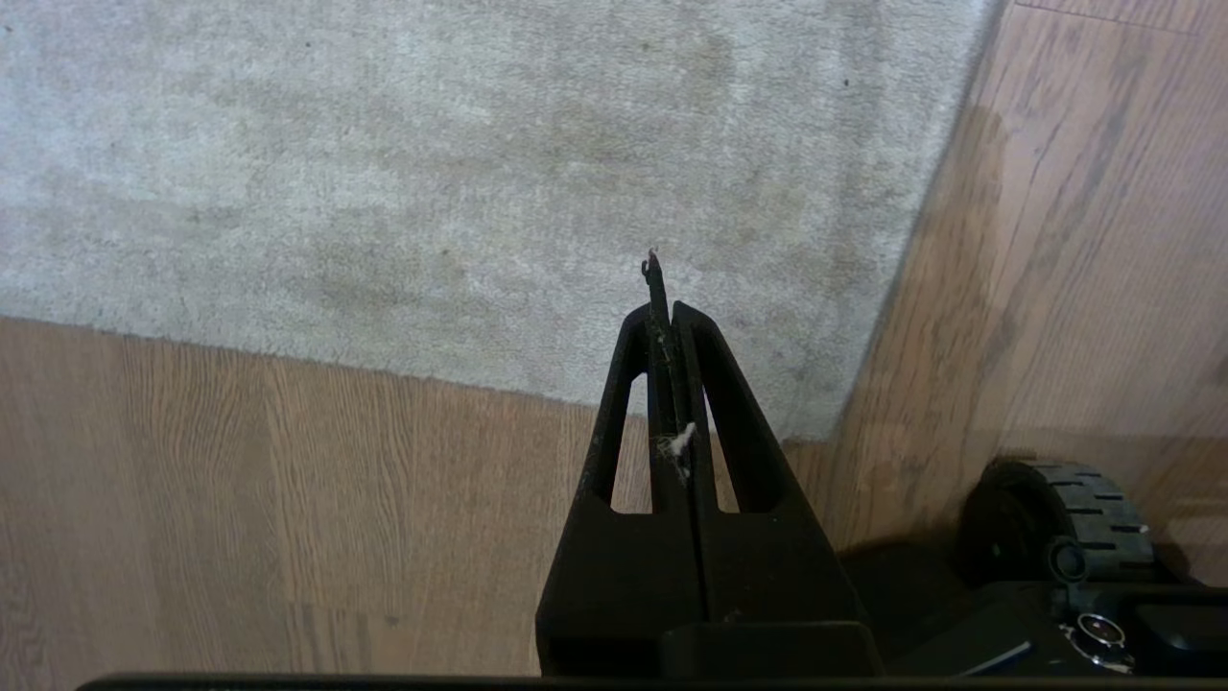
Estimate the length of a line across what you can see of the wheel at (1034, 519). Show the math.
True size ~ 14.1 cm
Endpoints: (960, 521), (1140, 518)
Size in pixels = sqrt((1140 - 960)**2 + (521 - 518)**2) = 180 px
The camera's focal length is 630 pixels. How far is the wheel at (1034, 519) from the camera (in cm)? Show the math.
Depth = focal length * true size / size in pixels = 630 * 14.1 / 180 = 49.4 cm
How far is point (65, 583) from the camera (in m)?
0.673
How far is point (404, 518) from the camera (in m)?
0.588
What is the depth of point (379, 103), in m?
0.431
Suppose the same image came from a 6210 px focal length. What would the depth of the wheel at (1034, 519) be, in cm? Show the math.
Depth = focal length * true size / size in pixels = 6210 * 14.1 / 180 = 486.4 cm
